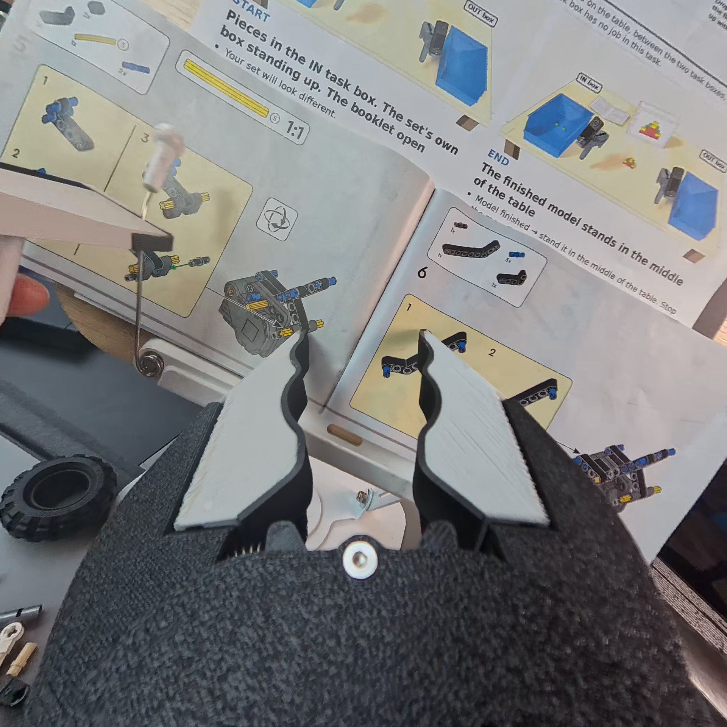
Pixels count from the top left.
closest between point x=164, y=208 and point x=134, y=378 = point x=164, y=208
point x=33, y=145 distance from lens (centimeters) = 14
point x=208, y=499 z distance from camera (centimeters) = 7
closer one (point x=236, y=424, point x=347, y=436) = point x=236, y=424
